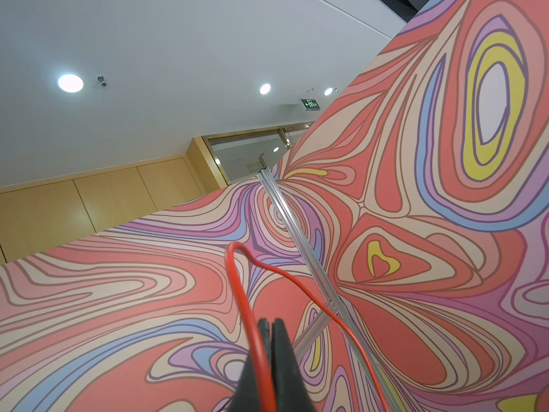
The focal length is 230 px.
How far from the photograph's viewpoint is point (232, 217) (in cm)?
72.1

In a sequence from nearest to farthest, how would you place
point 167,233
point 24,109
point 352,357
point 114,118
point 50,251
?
point 50,251 < point 167,233 < point 352,357 < point 24,109 < point 114,118

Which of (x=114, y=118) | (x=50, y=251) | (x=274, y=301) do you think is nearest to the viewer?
(x=50, y=251)

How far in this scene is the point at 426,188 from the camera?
0.528 m

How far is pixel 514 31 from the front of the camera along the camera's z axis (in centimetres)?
38.3

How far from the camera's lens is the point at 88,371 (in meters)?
0.423

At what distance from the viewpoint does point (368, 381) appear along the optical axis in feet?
2.512

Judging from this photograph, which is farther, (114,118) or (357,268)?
(114,118)

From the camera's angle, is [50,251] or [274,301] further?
[274,301]

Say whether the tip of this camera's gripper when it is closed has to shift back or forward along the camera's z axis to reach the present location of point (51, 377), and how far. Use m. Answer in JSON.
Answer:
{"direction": "forward", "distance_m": 0.300}

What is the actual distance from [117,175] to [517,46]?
8.136ft

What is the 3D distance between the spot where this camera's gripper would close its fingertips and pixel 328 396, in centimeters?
75.2

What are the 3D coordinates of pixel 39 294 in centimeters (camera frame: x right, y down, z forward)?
(-44.3, 15.4, 42.5)

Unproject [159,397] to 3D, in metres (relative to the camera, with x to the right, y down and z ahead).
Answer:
(-0.234, 0.361, 0.467)

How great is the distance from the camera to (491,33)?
1.310ft

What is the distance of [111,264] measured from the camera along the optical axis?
50.6 cm

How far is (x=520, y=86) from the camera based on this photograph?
0.397 metres

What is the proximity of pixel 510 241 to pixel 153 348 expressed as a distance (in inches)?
29.77

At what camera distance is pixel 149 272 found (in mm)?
543

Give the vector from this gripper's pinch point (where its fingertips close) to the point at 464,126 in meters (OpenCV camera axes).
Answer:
(0.374, -0.195, 0.362)

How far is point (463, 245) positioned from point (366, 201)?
22.0 centimetres

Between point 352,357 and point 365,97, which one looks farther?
point 352,357

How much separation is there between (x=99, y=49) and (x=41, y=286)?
1.321 metres

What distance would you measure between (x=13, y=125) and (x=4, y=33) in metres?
0.544

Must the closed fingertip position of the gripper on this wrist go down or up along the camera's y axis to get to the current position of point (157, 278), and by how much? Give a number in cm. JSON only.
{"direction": "down", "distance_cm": 11.3}

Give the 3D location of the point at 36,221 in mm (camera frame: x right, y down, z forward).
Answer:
(-1716, 100, 1617)

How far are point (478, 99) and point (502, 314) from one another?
423 millimetres
